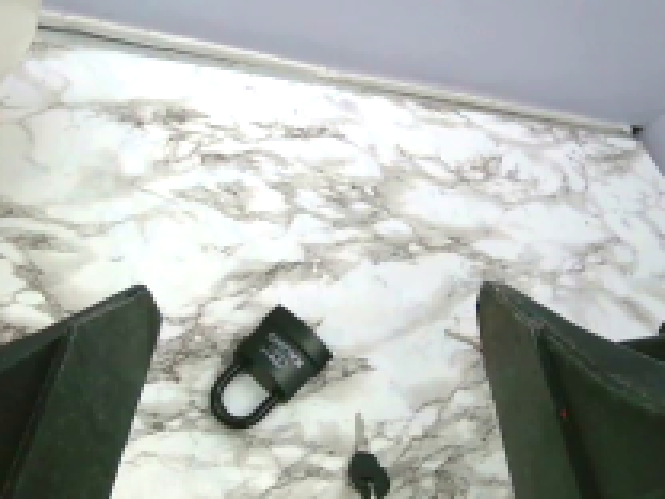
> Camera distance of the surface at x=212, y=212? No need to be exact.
About 47 cm
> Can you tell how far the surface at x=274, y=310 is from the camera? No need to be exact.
About 41 cm
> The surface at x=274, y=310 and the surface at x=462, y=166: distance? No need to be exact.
About 32 cm
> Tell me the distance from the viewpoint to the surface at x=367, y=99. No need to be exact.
About 63 cm
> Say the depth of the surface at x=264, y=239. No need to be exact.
About 47 cm
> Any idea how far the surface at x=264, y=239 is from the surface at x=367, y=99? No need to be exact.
About 25 cm
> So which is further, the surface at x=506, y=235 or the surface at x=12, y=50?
The surface at x=506, y=235
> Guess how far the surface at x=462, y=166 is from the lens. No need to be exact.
About 63 cm
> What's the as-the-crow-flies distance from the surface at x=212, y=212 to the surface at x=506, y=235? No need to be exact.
About 31 cm
